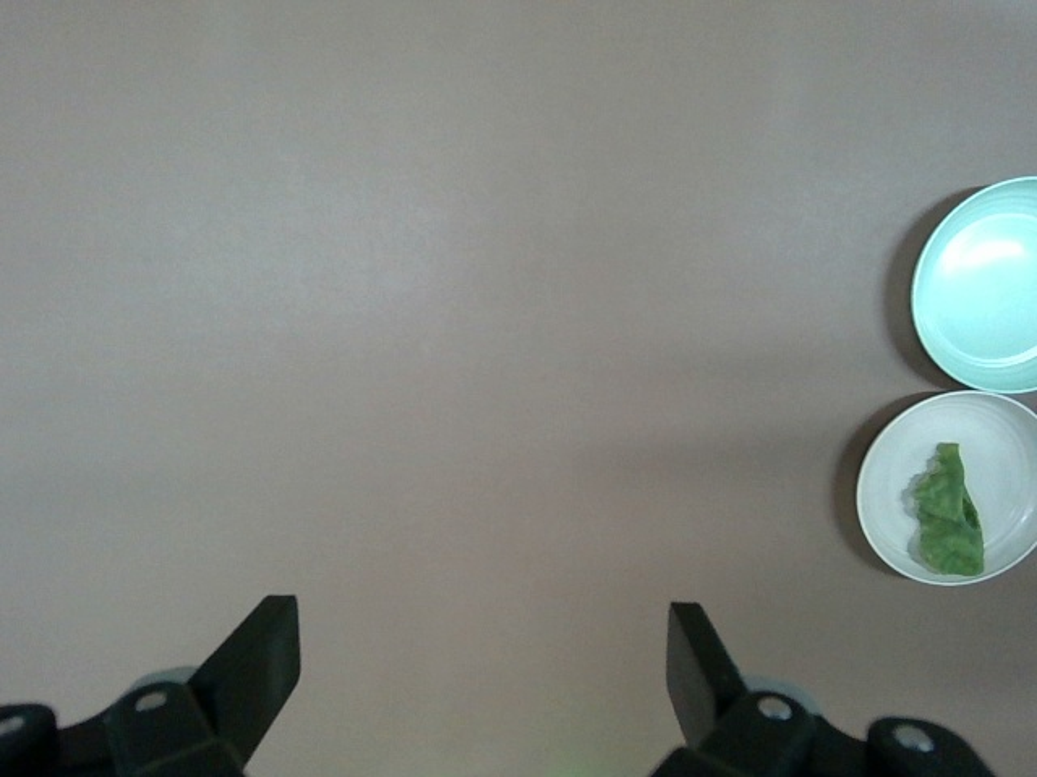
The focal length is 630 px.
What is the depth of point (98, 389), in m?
0.632
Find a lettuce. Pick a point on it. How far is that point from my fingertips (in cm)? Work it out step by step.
Where the fingertips would meet: pixel (484, 632), depth ≈ 16.4 cm
Lettuce: pixel (945, 513), depth ≈ 59.8 cm
Forward = object depth − fingertip depth = 59.8 − 16.4 = 43.4 cm
Right of the fingertips ≈ 41.5 cm
Down from the fingertips ≈ 5.2 cm
Straight-line distance = √(forward² + right² + down²) = √(43.4² + 41.5² + 5.2²) = 60.3 cm
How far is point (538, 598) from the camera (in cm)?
65.8
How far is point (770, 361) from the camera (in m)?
0.617
